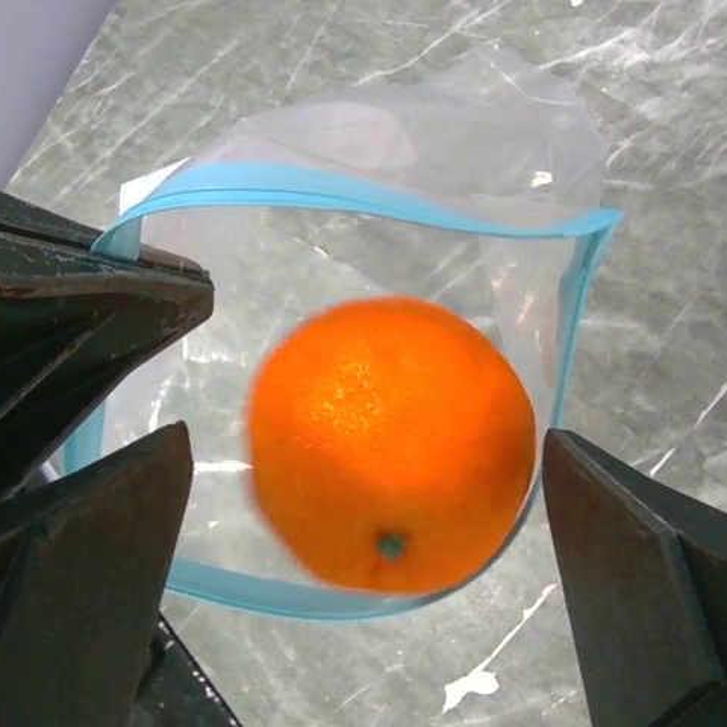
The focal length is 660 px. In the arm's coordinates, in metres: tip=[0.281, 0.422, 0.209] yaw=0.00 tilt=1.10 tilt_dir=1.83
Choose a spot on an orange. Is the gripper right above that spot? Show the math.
Orange: at (393, 435)
Where the gripper would land: (368, 442)
Gap right in the image ≈ 0.009 m
Gap up in the image ≈ 0.001 m
Image right, in the arm's axes = (cos(yaw), sin(yaw)) = (cos(0.00), sin(0.00)) = (1.000, 0.000)
Image up, in the arm's axes = (-sin(yaw), cos(yaw)) = (0.000, 1.000)
Move = gap right × image right + gap up × image up = 0.009 × (1.000, 0.000) + 0.001 × (0.000, 1.000) = (0.009, 0.001) m
Goal = tip + move = (0.281, 0.422) + (0.009, 0.001) = (0.290, 0.423) m
Distance to move = √(0.009² + 0.001²) = 0.009 m
Lined up (within 0.02 m)? 0.009 < 0.02, so yes
